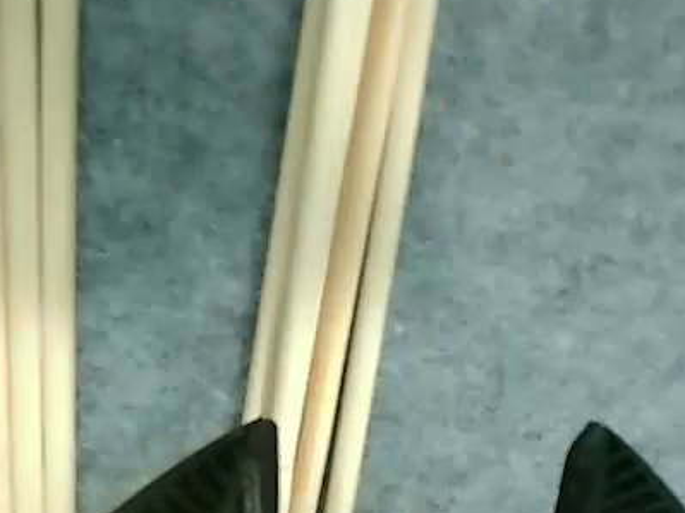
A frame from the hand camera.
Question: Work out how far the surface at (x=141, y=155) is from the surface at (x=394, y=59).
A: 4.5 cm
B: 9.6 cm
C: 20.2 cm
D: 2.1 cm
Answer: A

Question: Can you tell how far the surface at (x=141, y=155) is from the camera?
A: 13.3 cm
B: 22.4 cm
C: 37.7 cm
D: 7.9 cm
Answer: A

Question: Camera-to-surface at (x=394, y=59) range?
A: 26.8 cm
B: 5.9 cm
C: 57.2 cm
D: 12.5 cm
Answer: D

